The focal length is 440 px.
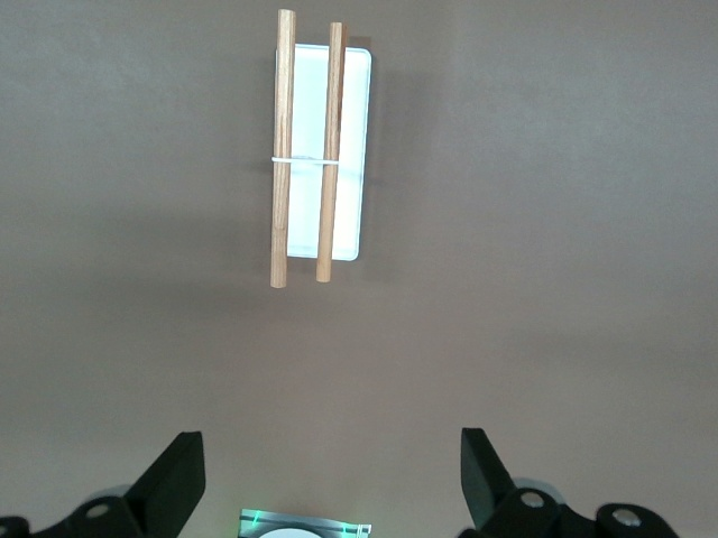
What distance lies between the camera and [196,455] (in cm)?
14.6

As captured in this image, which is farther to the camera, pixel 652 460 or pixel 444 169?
pixel 652 460

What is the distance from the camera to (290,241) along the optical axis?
0.532 meters

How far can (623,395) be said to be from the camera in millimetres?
585

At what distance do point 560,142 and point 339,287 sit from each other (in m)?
0.315

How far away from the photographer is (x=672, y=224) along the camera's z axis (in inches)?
20.69

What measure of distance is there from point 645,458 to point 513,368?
0.244 metres

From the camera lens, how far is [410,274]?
1.797 ft

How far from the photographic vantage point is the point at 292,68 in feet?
1.198

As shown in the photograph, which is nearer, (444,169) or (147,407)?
(444,169)

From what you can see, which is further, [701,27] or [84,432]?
[84,432]

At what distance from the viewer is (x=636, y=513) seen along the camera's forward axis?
0.094m

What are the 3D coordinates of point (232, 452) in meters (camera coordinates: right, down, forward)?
(-0.186, 0.256, 0.620)

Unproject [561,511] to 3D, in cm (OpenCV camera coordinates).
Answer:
(4.7, 5.6, 10.2)

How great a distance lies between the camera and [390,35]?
47.9cm

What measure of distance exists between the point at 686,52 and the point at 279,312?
0.557 m

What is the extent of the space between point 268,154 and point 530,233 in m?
0.330

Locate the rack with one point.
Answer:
(319, 156)
